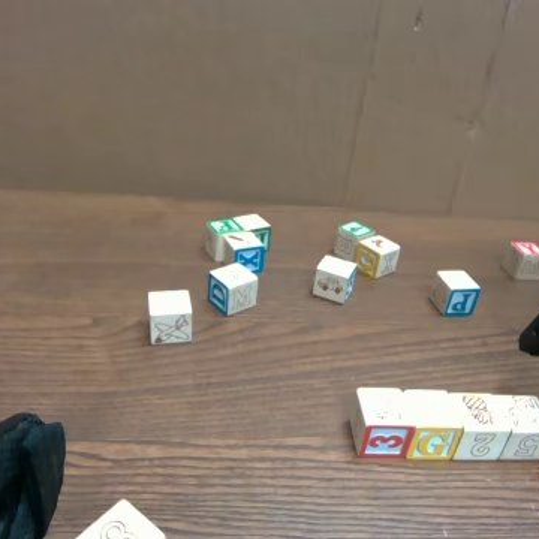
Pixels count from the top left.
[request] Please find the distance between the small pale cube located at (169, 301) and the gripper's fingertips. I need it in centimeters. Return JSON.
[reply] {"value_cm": 28.8}
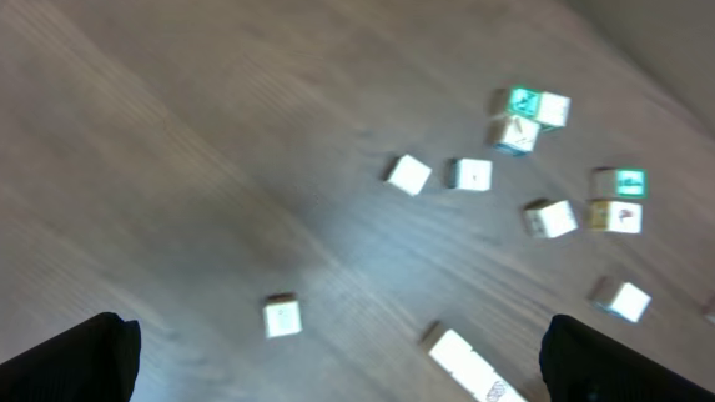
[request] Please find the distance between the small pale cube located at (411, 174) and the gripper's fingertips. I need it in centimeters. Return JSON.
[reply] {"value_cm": 32.0}
